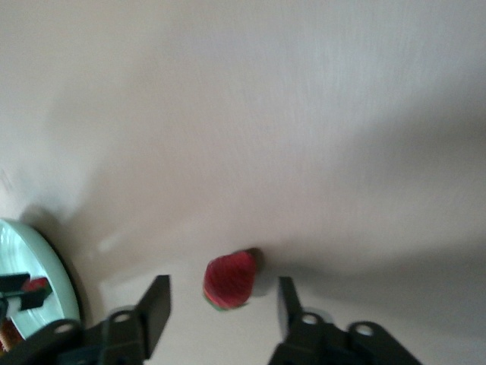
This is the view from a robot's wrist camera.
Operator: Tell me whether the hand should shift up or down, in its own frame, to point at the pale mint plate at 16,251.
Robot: Down.
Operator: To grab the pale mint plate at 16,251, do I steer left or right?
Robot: Left.
